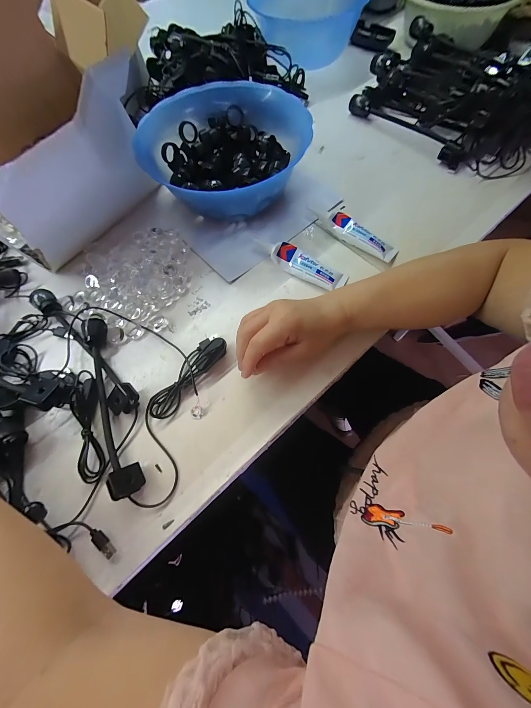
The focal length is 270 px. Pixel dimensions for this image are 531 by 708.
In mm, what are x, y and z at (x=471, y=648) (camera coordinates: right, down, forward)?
(88, 126, 116)

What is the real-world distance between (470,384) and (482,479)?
96mm

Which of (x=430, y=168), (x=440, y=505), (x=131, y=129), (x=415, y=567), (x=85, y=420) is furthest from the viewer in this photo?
(x=430, y=168)

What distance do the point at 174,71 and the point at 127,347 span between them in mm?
493

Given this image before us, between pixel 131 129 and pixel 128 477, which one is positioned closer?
pixel 128 477

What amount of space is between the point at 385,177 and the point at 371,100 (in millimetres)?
177

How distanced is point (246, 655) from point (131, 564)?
0.584 ft

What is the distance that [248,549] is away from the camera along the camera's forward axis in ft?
2.871

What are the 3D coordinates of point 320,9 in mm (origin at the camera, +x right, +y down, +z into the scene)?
(129, -812, 642)

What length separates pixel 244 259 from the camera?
396 mm

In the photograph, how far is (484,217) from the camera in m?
0.414

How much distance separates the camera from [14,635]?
14.3 cm

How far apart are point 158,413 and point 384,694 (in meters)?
0.269

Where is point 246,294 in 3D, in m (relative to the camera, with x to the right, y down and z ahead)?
(-0.026, -0.084, 0.381)

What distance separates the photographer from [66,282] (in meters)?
0.414

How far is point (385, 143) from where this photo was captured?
48.4 cm

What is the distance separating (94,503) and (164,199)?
44.2cm

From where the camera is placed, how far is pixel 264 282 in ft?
1.269

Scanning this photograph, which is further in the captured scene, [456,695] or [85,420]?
[85,420]

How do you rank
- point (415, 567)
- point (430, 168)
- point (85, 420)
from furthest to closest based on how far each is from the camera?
point (430, 168) > point (85, 420) > point (415, 567)

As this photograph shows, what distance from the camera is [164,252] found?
0.395m

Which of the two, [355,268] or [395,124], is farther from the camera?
[395,124]

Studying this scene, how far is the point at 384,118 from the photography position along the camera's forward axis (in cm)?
49.0
